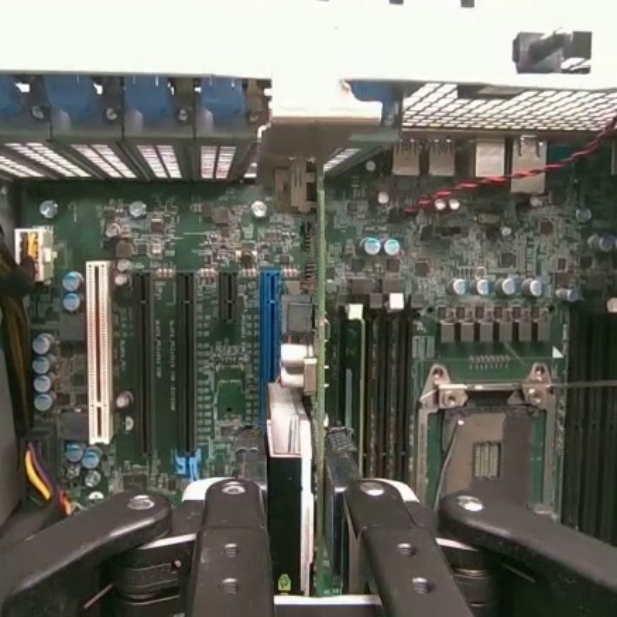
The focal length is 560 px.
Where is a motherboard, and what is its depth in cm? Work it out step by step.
Location: (174, 302)
Edge pixels: (33, 334), (568, 331)
Span in pixels = sqrt((568 - 33)^2 + (334 - 331)^2) = 535 px
Actual span: about 27.4 cm
Depth = focal length * actual span / span in pixels = 560 * 27.4 / 535 = 28.7 cm
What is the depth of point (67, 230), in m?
0.265
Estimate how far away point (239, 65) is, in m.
0.121
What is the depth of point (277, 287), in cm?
27.3
